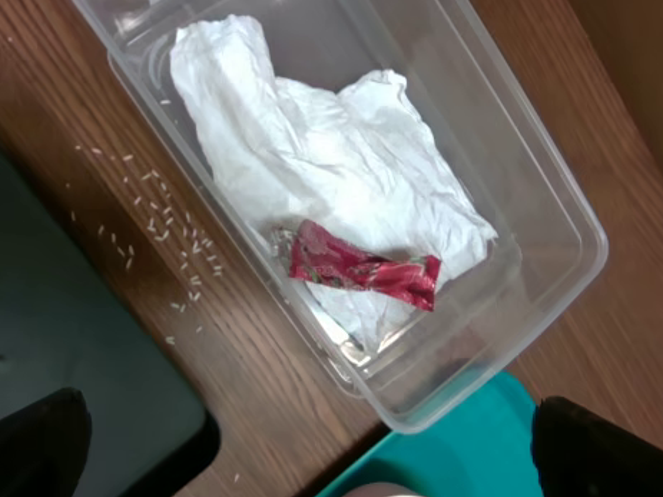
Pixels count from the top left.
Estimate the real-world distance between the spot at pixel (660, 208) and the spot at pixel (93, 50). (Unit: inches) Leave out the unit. 19.8
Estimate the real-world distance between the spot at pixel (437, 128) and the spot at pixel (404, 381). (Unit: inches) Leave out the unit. 8.0
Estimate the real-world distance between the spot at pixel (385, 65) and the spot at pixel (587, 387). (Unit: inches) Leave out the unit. 13.2
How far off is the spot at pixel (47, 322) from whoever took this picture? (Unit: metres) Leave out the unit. 0.309
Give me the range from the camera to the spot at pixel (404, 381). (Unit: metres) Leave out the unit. 0.367
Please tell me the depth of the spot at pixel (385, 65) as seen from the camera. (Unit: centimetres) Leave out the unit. 36.9
